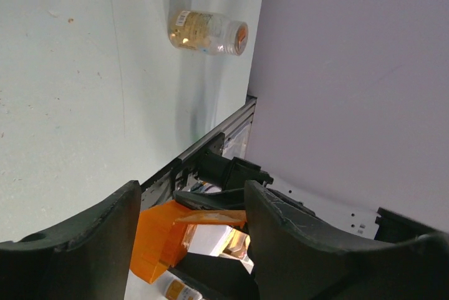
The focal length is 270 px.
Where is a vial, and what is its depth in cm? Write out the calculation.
Position in the image: (205, 32)
Opposite edges: (168, 29), (247, 37)
Apparent size = sqrt((247 - 168)^2 + (37 - 29)^2) = 79 px
True size: about 10.2 cm
Distance = focal length * true size / apparent size = 270 * 10.2 / 79 = 34.9 cm
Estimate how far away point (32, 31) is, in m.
0.21
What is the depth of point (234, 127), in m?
0.69
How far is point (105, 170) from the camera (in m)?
0.34
